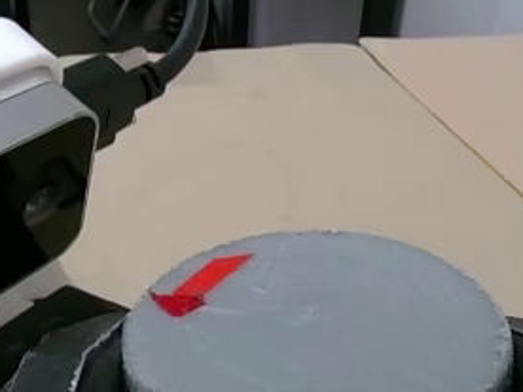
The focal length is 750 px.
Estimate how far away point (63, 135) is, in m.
0.130
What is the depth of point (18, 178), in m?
0.127
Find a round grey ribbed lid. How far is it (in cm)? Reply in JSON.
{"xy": [334, 383], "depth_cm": 8.2}
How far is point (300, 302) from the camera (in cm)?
9.6
